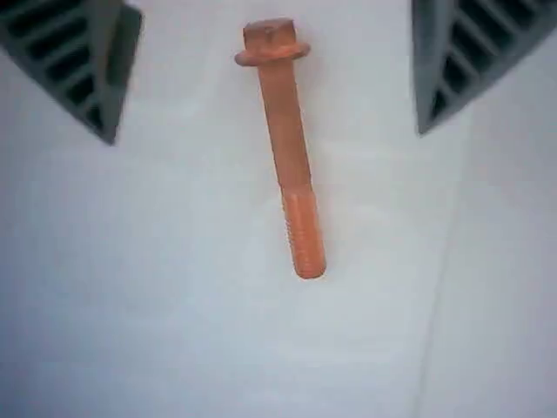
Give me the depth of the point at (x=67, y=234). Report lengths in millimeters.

The camera is 231 millimeters from the point at (x=67, y=234).

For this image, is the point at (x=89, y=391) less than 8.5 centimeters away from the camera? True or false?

false

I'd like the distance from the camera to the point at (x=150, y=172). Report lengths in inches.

Approximately 9.6 inches.

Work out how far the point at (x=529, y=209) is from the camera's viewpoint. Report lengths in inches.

Somewhere near 9.9 inches.

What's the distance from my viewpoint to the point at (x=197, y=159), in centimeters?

Close to 24.7 centimeters.

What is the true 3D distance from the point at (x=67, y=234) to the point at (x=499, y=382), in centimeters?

They're about 25.9 centimeters apart.

